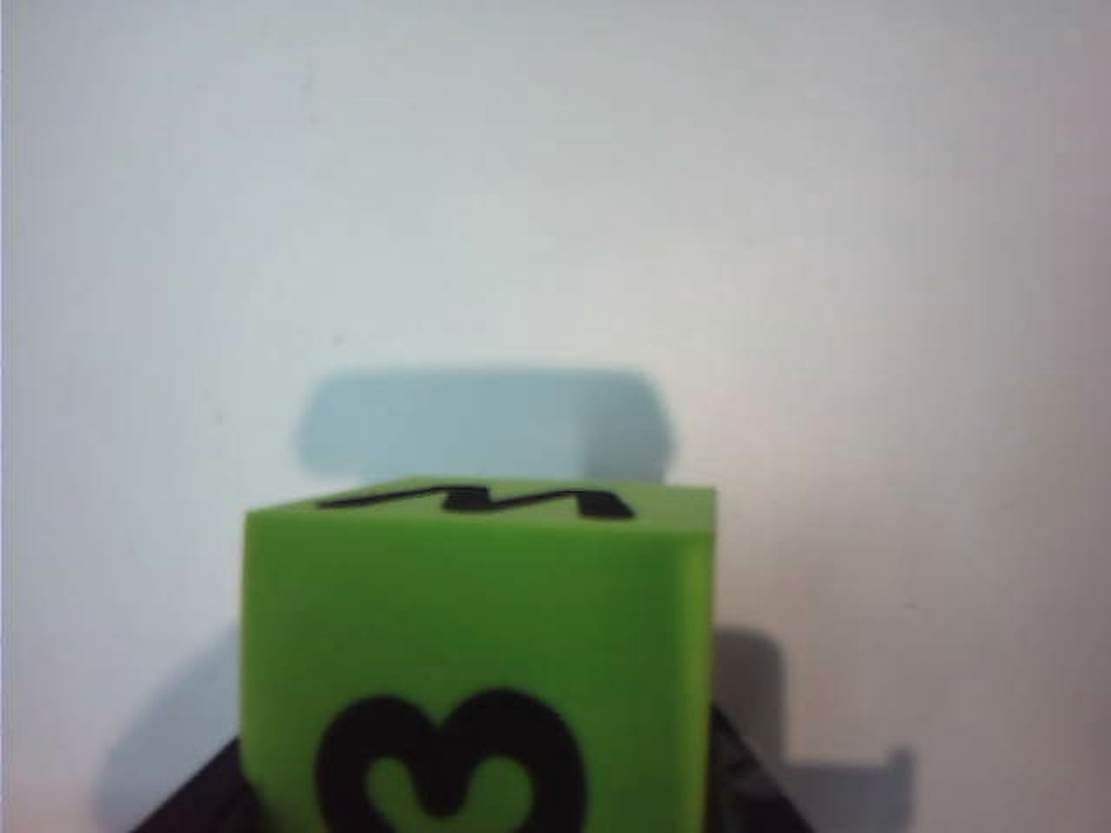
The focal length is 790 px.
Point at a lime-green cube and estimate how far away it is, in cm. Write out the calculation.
Pixel: (476, 658)
Edge pixels: (243, 655), (709, 655)
Apparent size = 709 - 243 = 466 px
Actual size: about 4.9 cm
Depth = focal length * actual size / apparent size = 790 * 4.9 / 466 = 8.3 cm
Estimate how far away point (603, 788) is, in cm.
7.9
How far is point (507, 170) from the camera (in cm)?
17.8
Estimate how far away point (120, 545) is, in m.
0.188
